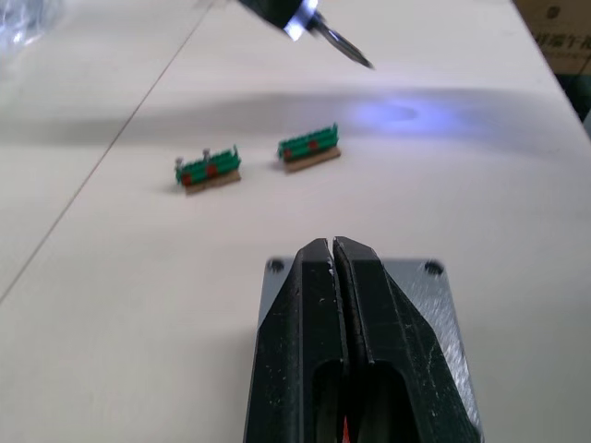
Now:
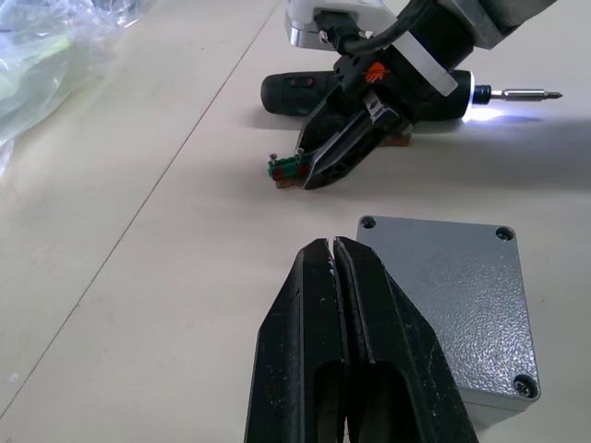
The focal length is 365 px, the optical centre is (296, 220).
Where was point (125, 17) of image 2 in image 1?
[22, 34]
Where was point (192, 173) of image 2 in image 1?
[94, 199]
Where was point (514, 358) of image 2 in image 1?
hidden
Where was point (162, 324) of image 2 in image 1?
[44, 381]
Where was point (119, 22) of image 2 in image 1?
[15, 40]
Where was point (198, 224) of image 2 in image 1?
[97, 256]
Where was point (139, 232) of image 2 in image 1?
[25, 269]
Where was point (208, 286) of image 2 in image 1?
[105, 328]
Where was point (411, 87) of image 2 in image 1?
moved
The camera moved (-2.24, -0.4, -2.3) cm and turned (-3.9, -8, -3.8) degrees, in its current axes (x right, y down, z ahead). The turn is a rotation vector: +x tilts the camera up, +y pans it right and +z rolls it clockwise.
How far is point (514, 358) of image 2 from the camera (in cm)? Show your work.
In image 1: hidden, so can't triangulate
Estimated depth ≈ 13.3 cm
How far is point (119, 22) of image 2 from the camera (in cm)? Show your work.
In image 1: (15, 40)
Lens distortion: small
Corrected for the turn = (15, 40) rotated by (3.9, 8, 3.8) degrees = (93, 10)
Disparity in x = 93 - 119 = -26 px
Pixels from centre = 93 - 296 = -203 px
Depth = (focal length * move right - pixels from centre * move ahead) / disparity = (365 * (-2.24) - (-203) * (-2.3)) / (-26) = (-817.6 - 466.9) / (-26) = -1284.5 / (-26) = 49.4 cm
